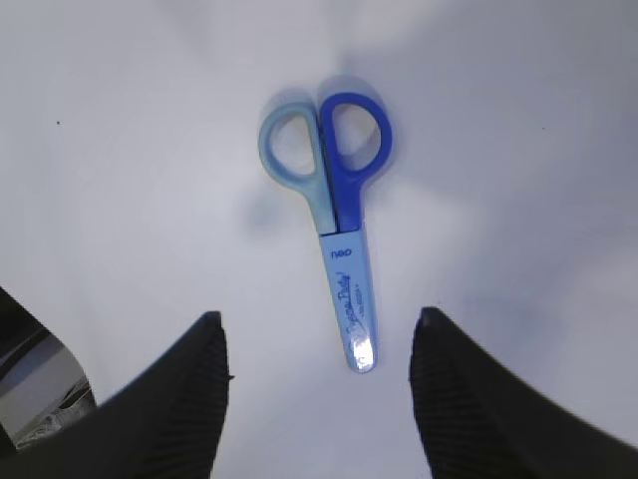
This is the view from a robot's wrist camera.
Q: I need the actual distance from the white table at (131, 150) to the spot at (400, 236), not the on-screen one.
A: approx. 12.0 centimetres
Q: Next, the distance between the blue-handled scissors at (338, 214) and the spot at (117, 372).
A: approx. 13.7 centimetres
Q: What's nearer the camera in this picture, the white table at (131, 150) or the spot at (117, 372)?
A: the white table at (131, 150)
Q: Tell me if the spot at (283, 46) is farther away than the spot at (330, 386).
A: no
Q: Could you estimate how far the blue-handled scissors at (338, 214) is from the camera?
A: approx. 20.1 centimetres
